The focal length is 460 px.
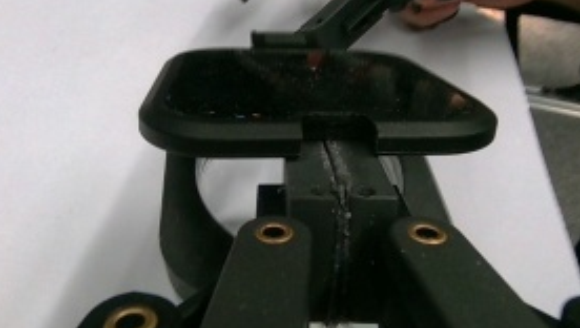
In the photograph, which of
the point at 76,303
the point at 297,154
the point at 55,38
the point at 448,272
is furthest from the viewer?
the point at 55,38

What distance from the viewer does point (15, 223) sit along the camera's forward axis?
0.656 ft

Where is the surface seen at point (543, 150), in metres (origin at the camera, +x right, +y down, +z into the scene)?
(0.654, -0.037, 1.186)

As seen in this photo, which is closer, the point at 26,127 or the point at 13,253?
the point at 13,253

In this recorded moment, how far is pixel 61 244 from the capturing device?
0.196m

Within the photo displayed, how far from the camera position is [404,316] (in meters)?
0.073

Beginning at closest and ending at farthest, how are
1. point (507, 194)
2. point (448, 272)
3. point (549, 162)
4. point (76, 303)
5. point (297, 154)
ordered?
point (448, 272) → point (297, 154) → point (76, 303) → point (507, 194) → point (549, 162)

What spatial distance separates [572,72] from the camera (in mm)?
1417

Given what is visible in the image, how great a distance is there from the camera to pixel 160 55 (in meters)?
0.279

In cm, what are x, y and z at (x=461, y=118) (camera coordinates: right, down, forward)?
(3.7, -1.0, 9.8)

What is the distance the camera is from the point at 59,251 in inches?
7.63

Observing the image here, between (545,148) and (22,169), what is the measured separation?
1.260 m

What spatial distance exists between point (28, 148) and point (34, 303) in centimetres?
8.5

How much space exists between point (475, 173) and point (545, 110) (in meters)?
1.228

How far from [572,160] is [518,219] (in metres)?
1.136

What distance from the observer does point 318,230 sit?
0.263ft

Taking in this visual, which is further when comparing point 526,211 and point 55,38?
point 55,38

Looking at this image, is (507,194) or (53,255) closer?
(53,255)

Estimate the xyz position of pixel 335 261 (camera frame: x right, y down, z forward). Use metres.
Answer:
(0.008, 0.017, 0.082)

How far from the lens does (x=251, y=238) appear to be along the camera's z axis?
71 millimetres

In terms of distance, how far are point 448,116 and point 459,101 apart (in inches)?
0.57

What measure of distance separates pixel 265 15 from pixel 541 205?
20.8 cm

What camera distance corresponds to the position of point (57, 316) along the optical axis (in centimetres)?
17.7
